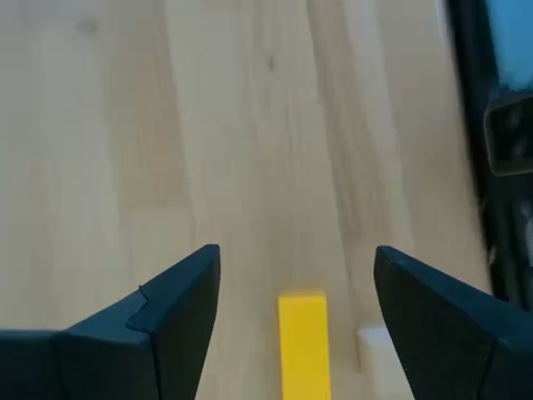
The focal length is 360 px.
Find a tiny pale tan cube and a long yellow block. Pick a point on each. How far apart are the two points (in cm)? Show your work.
Tiny pale tan cube: pixel (373, 347), depth ~ 25.0 cm
Long yellow block: pixel (303, 343), depth ~ 24.0 cm
Difference in the image plane ~ 5.1 cm
Depth difference = 25.0 - 24.0 = 1.0 cm
Distance = sqrt(difference in the image plane**2 + depth difference**2) = sqrt(5.1**2 + 1.0**2) = 5.2 cm
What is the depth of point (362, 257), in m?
0.255
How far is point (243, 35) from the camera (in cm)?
25.7
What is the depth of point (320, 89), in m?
0.259
